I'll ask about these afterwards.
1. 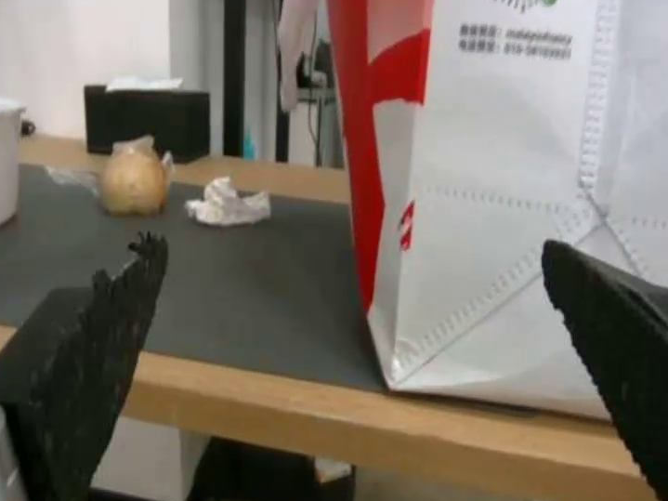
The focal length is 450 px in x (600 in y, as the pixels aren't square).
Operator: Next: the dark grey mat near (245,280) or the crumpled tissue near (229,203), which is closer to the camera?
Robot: the dark grey mat
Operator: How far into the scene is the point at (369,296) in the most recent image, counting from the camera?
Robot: around 30.1 centimetres
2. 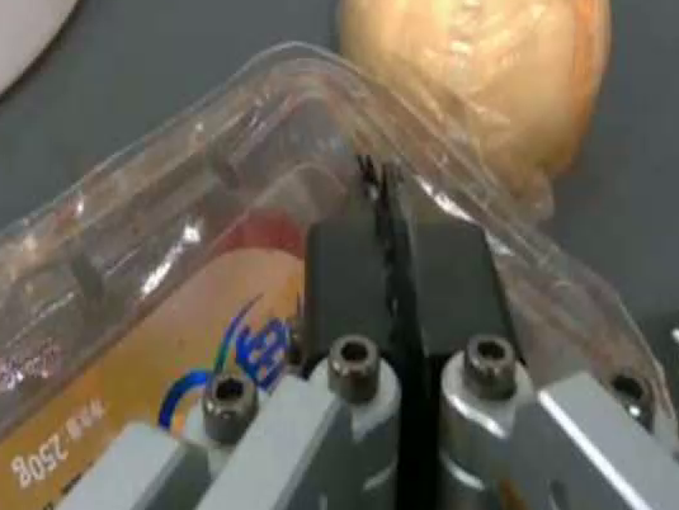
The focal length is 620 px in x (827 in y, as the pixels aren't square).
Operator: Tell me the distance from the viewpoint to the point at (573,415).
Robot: around 7.8 centimetres
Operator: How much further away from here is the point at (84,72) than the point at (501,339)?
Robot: around 9.4 centimetres
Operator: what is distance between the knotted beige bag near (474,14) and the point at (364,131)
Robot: around 3.7 centimetres
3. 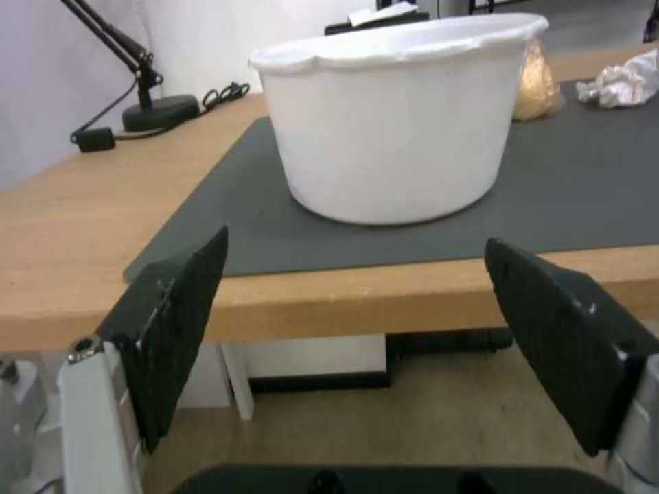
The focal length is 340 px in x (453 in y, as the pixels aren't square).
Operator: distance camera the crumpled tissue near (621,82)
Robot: around 37.8 centimetres
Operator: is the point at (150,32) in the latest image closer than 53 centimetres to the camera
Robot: no
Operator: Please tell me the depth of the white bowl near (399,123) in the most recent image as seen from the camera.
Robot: around 20.2 centimetres
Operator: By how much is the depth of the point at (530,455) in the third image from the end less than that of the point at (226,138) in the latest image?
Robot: 26.3 centimetres
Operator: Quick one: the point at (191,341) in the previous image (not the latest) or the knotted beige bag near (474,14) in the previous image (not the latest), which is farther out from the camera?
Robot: the knotted beige bag near (474,14) in the previous image (not the latest)
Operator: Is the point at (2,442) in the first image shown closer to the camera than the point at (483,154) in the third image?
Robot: yes
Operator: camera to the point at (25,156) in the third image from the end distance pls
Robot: around 79.7 centimetres
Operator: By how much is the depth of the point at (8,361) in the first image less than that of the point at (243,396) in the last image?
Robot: 100.5 centimetres
